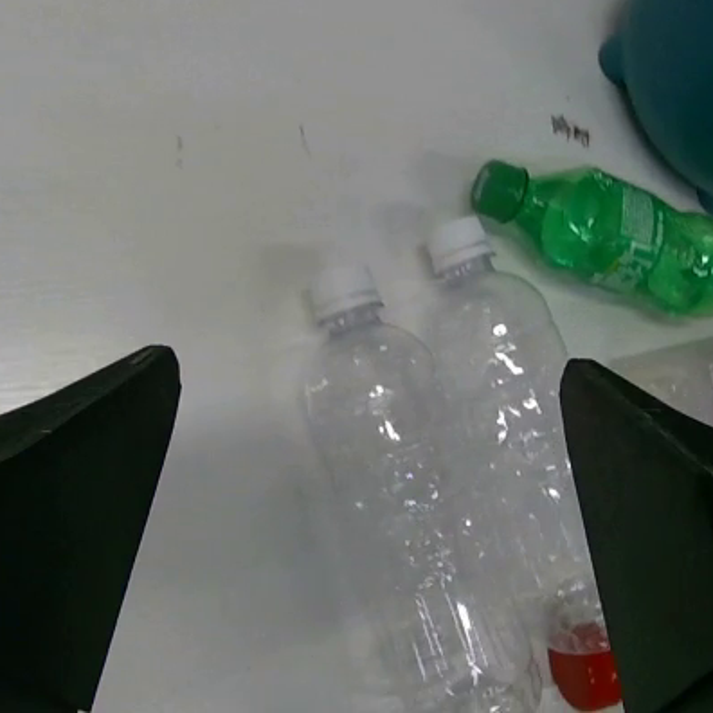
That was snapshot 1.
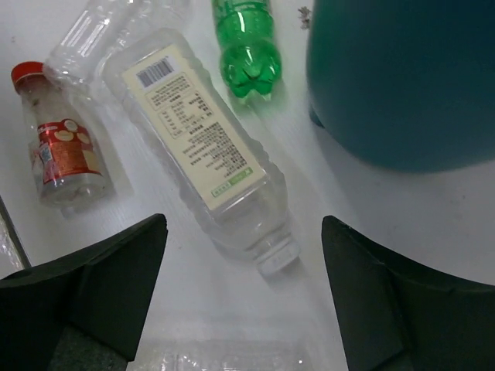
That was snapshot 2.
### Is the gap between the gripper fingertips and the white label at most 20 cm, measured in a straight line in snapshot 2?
yes

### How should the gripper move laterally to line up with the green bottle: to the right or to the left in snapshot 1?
right

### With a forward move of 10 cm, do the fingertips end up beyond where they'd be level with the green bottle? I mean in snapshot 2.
no

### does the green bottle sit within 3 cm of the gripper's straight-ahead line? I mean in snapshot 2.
yes

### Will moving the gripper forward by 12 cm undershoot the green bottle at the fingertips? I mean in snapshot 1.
yes

